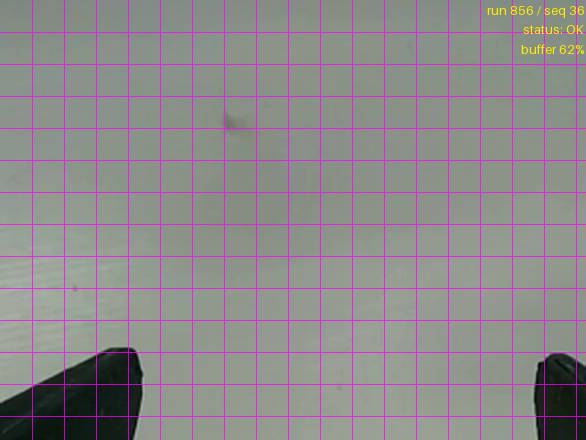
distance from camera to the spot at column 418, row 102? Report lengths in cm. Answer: 50.2 centimeters
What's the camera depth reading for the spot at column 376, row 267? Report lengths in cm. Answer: 46.0 centimeters
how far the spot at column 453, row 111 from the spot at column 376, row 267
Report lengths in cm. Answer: 12.9 centimeters
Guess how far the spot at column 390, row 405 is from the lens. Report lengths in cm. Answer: 43.4 centimeters
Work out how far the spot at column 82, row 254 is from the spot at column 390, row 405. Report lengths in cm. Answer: 20.4 centimeters
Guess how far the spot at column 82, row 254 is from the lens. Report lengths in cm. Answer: 42.9 centimeters
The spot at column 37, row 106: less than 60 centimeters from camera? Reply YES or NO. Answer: YES
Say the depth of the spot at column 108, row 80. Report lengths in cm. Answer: 46.4 centimeters
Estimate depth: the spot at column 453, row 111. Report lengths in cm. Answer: 50.5 centimeters
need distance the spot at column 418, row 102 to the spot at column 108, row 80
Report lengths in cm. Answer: 20.3 centimeters
